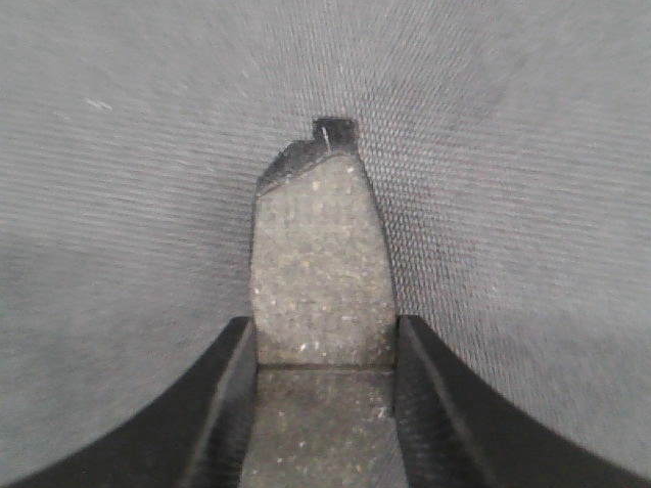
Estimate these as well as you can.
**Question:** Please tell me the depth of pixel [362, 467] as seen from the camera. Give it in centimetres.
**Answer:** 11.5 cm

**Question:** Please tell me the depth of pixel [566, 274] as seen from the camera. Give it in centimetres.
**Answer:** 16.0 cm

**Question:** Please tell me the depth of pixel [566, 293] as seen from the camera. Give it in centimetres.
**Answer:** 16.0 cm

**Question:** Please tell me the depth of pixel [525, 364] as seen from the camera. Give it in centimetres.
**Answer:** 16.3 cm

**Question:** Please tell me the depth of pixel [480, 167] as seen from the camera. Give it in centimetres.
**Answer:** 15.8 cm

